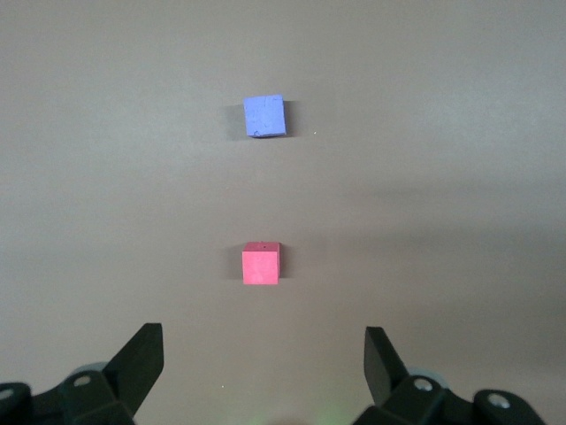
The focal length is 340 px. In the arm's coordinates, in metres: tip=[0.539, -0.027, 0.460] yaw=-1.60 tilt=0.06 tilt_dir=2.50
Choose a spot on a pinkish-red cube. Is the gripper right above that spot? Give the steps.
Pinkish-red cube: at (262, 265)
Spot straight below the gripper: (289, 214)
Offset right in the picture ≈ -0.047 m
Offset up in the picture ≈ -0.078 m
Picture right, in the arm's axes = (cos(yaw), sin(yaw)) = (cos(-1.60), sin(-1.60)) = (-0.029, -1.000)
Picture up, in the arm's axes = (-sin(yaw), cos(yaw)) = (1.000, -0.029)
Move = offset right × picture right + offset up × picture up = -0.047 × (-0.029, -1.000) + (-0.078) × (1.000, -0.029) = (-0.077, 0.049) m
Goal = tip + move = (0.539, -0.027) + (-0.077, 0.049) = (0.462, 0.022) m
Distance to move = √((-0.077)² + 0.049²) = 0.091 m
Lined up (within 0.02 m)? 0.091 ≥ 0.02, so no
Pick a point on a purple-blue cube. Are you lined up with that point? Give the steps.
Purple-blue cube: at (264, 115)
Spot straight below the gripper: (289, 214)
Offset right in the picture ≈ -0.034 m
Offset up in the picture ≈ 0.166 m
Picture right, in the arm's axes = (cos(yaw), sin(yaw)) = (cos(-1.60), sin(-1.60)) = (-0.029, -1.000)
Picture up, in the arm's axes = (-sin(yaw), cos(yaw)) = (1.000, -0.029)
Move = offset right × picture right + offset up × picture up = -0.034 × (-0.029, -1.000) + 0.166 × (1.000, -0.029) = (0.167, 0.029) m
Goal = tip + move = (0.539, -0.027) + (0.167, 0.029) = (0.706, 0.002) m
Distance to move = √(0.167² + 0.029²) = 0.169 m
Lined up (within 0.02 m)? 0.169 ≥ 0.02, so no
